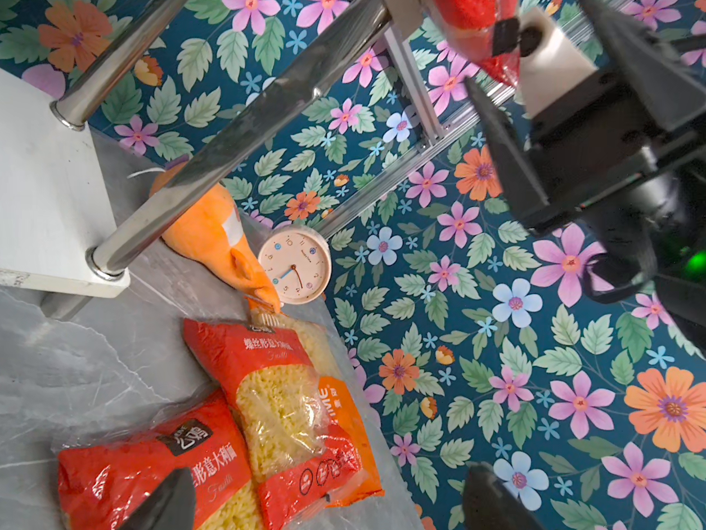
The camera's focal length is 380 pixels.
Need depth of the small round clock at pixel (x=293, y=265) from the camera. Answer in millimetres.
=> Seen from the camera, the small round clock at pixel (x=293, y=265) lies at a depth of 626 millimeters.
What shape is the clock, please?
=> The clock is round.
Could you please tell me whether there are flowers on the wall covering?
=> Yes, the wall covering has a floral pattern.
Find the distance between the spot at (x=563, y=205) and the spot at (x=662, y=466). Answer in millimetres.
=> The distance of the spot at (x=563, y=205) from the spot at (x=662, y=466) is about 613 millimeters.
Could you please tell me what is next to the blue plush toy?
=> The plush toy is actually orange rather than blue, and a clock is next to it.
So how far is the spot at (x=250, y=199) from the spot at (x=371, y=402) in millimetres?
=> A straight line from the spot at (x=250, y=199) to the spot at (x=371, y=402) would be 482 millimeters long.
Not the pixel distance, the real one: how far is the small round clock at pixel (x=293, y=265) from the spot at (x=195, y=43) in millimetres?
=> The spot at (x=195, y=43) lies at a distance from the small round clock at pixel (x=293, y=265) of about 325 millimeters.
